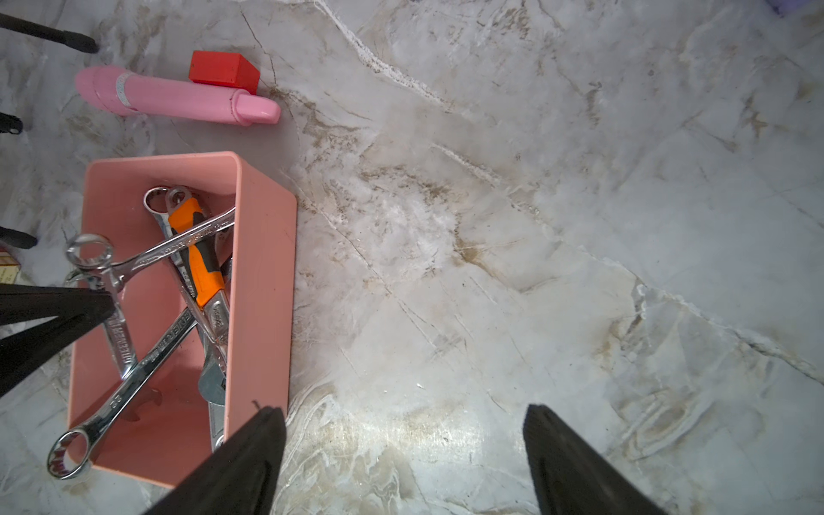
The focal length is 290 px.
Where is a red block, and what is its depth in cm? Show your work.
Location: (224, 69)
Endpoints: (222, 85), (228, 53)
Span in pixels = sqrt((228 - 222)**2 + (85 - 53)**2) = 33 px
Real span ~ 3.1 cm
Distance = focal length * real span / span in pixels = 290 * 3.1 / 33 = 27.2 cm
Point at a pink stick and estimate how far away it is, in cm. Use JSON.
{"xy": [179, 97], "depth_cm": 28.8}
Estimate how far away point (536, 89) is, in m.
0.246
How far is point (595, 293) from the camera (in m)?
0.230
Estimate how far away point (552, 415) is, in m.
0.088
